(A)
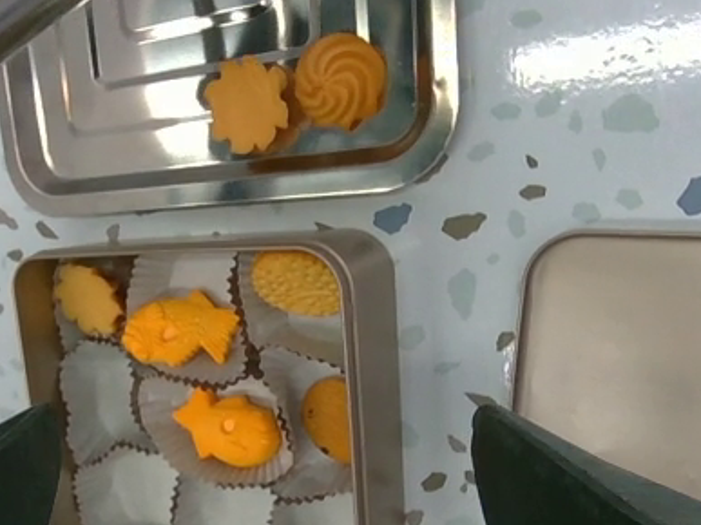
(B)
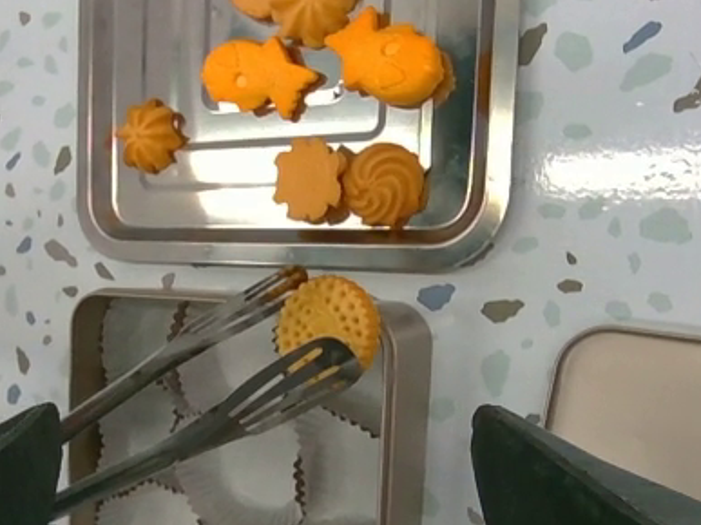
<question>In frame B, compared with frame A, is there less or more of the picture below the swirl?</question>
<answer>less</answer>
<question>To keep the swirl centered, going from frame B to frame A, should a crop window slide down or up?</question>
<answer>up</answer>
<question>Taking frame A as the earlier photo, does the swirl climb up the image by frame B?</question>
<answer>no</answer>
